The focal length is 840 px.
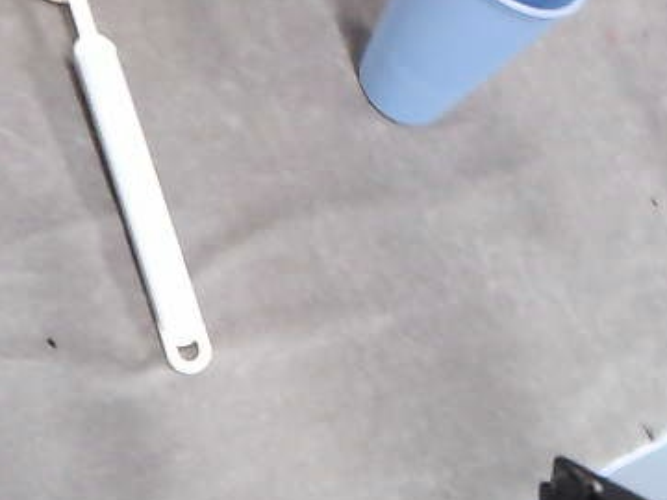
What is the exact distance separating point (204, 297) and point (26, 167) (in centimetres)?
9.8

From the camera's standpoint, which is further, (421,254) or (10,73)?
(421,254)

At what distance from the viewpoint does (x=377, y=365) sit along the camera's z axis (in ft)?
1.327

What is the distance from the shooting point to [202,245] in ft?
1.289

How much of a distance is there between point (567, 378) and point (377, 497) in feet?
0.460

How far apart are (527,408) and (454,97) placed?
17.2 cm

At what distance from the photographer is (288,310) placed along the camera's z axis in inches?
15.59

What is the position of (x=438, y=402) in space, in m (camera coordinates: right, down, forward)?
(0.051, 0.075, 0.411)

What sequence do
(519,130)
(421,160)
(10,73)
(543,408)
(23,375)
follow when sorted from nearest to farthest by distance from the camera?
1. (23,375)
2. (10,73)
3. (543,408)
4. (421,160)
5. (519,130)

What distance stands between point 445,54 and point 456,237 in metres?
0.096

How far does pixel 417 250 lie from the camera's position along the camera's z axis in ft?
1.478

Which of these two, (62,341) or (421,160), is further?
(421,160)

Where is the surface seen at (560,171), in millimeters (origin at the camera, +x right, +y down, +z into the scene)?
(137, -47, 532)

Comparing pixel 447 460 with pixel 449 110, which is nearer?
pixel 447 460

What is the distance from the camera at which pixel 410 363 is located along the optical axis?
0.414m

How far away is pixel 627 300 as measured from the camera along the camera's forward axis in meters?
0.505

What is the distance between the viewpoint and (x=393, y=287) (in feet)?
1.412

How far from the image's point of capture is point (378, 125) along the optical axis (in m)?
0.480

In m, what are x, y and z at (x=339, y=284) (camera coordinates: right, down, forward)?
(0.003, 0.017, 0.417)

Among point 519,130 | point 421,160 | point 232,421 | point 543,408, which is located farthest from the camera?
point 519,130

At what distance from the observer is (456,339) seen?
434 millimetres

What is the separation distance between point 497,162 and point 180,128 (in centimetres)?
19.4

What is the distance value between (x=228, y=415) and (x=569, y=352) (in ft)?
0.668
